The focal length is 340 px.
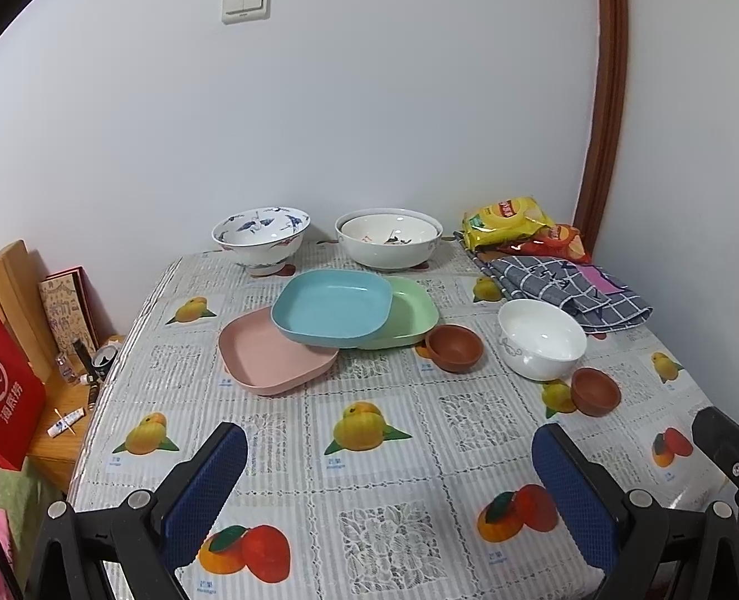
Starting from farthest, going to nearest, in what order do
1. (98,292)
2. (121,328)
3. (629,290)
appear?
(121,328), (98,292), (629,290)

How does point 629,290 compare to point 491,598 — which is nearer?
point 491,598

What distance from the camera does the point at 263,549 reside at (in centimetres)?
22.1

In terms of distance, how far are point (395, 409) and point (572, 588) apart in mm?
264

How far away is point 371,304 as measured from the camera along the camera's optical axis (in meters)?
0.44

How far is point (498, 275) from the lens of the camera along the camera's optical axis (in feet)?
1.84

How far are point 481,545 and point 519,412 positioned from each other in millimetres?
167

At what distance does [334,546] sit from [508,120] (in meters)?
0.80

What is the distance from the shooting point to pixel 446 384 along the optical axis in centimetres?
38.7

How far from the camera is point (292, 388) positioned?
1.243 feet

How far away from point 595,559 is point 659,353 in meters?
0.57

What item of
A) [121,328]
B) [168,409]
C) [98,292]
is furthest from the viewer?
[121,328]

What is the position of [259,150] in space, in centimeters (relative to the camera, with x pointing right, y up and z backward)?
(-21.7, 29.6, -60.9)

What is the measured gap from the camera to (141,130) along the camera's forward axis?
1.719 feet

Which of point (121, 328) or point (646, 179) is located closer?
point (646, 179)

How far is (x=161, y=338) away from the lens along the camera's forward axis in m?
0.44

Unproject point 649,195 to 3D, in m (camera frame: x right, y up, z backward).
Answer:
(0.616, 0.254, -0.554)

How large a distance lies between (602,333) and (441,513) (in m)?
0.41

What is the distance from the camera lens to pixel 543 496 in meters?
0.26

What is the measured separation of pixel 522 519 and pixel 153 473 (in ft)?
1.20

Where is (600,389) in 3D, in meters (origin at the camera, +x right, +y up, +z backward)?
(0.289, -0.107, -0.351)

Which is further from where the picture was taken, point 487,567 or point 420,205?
point 420,205

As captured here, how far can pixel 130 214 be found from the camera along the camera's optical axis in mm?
605
